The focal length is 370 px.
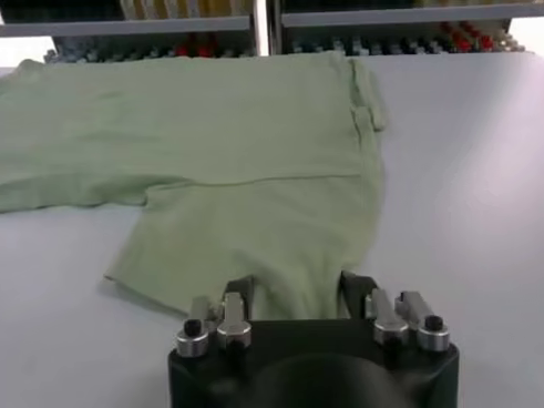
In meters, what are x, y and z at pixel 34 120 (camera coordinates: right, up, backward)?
(-0.269, 0.095, -0.432)

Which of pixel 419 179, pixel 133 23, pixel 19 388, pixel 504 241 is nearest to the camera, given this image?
pixel 19 388

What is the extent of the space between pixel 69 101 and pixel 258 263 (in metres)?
0.37

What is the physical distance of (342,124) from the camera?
1.285ft

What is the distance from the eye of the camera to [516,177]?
1.019ft

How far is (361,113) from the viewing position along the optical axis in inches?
15.95

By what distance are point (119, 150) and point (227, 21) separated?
1011mm

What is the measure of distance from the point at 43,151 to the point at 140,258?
201 mm

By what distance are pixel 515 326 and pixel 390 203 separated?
123mm

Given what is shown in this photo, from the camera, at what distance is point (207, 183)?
0.32 metres

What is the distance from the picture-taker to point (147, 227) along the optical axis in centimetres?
27.1

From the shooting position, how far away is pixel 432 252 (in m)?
0.25

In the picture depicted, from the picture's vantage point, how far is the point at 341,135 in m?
0.38

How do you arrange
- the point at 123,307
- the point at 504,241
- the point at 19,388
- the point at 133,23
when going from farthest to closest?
the point at 133,23
the point at 504,241
the point at 123,307
the point at 19,388

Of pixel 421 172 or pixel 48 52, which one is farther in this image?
pixel 48 52

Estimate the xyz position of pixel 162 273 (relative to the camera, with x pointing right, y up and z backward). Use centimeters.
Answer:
(-7.1, -4.5, -24.1)

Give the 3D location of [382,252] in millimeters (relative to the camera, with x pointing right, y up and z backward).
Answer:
(78, -34, -252)

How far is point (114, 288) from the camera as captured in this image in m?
0.24

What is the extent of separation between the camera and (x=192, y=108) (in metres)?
0.44

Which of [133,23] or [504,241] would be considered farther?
[133,23]

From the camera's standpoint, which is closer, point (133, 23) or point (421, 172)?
point (421, 172)

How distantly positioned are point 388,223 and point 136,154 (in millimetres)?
241

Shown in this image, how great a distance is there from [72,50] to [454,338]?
153.3 centimetres
